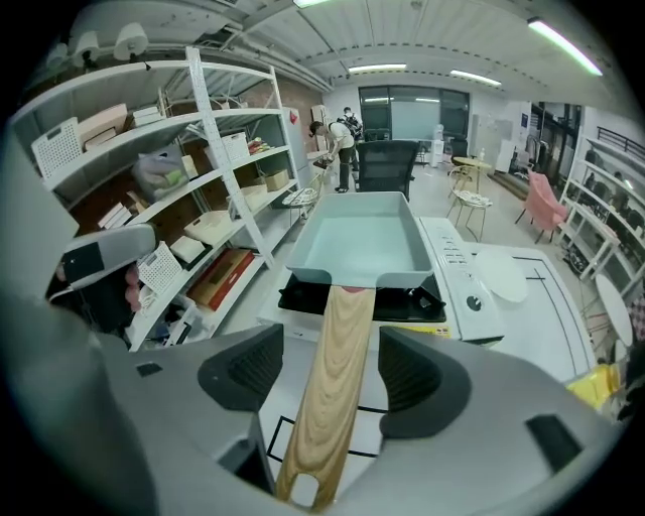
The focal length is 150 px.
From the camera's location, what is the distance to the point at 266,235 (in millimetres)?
1679

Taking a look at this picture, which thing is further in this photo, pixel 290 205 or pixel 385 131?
pixel 385 131

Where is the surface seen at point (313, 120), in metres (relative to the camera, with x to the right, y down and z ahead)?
(-0.385, -3.554, 3.275)

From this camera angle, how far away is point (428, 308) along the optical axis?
0.16 m

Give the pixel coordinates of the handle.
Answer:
(337, 332)

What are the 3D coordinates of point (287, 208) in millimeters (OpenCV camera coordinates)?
(-601, -680, 2161)

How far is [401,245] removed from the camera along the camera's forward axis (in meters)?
0.22

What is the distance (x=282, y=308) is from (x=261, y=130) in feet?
7.36

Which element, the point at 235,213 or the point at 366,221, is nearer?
the point at 366,221

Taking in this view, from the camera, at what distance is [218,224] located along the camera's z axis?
0.87m

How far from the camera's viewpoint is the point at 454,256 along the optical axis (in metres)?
0.20

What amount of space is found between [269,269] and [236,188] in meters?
0.84

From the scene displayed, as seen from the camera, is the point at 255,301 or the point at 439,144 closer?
the point at 255,301

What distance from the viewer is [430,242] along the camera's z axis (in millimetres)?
238

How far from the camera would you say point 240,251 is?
1356mm

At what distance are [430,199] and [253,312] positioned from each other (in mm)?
2902

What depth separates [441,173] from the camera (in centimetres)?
312.5

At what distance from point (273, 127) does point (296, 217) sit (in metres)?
1.19
